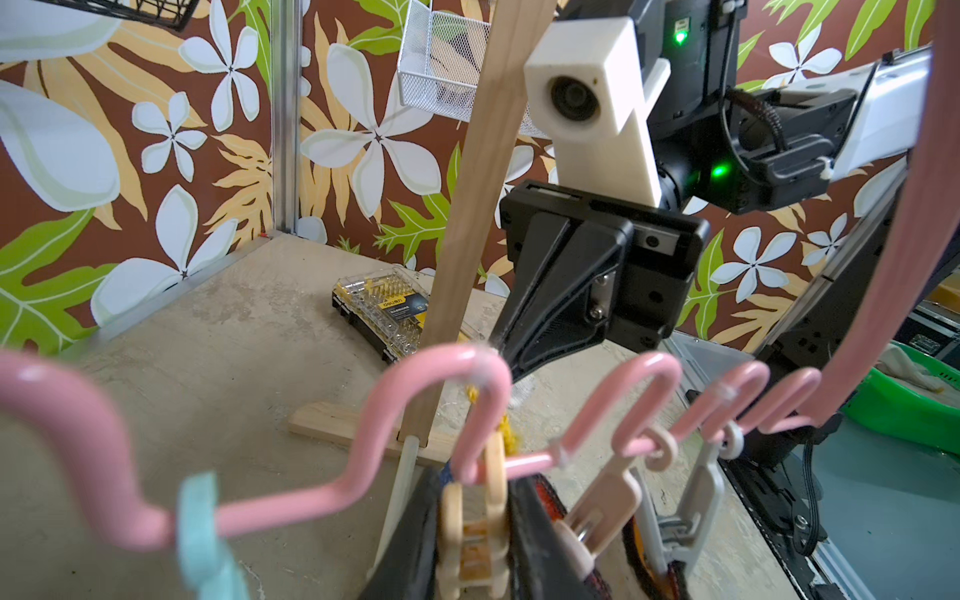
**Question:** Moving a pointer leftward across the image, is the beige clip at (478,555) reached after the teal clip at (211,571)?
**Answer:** no

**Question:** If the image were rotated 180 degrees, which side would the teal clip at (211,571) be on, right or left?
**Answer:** right

